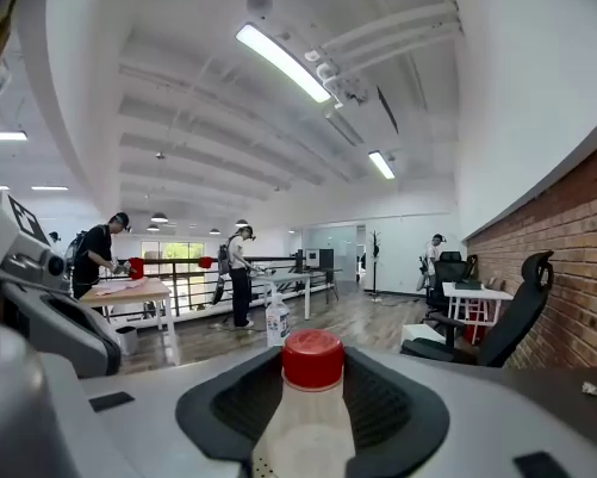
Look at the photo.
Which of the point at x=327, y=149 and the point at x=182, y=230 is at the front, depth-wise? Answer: the point at x=327, y=149
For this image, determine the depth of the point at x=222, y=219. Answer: 6.15 m
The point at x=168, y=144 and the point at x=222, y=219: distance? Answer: 3.01 m
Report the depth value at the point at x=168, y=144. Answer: 3.63 m
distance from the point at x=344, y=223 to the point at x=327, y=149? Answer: 2.27 m
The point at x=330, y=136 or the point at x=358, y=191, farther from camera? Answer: the point at x=358, y=191
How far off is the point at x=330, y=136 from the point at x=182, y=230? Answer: 5.48 m
